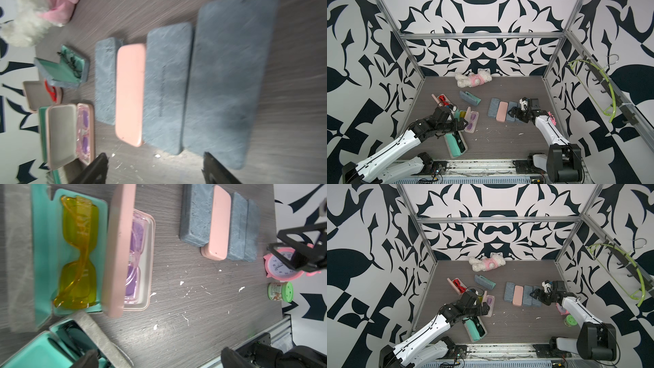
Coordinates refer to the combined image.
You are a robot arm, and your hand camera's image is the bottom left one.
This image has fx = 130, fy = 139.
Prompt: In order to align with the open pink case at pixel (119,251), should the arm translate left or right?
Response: left

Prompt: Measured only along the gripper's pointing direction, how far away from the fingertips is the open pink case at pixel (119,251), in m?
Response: 0.084

